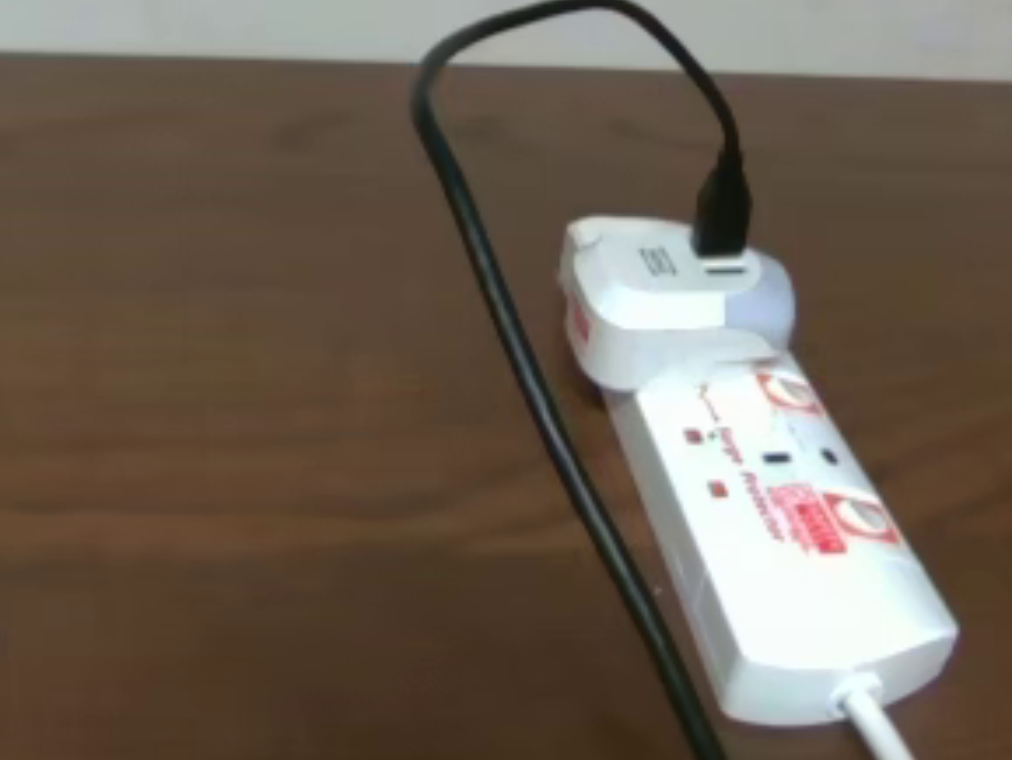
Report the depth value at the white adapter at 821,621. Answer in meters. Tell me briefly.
Roughly 0.280 metres from the viewpoint.
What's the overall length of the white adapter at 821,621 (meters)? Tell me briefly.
About 0.156 metres, I think.
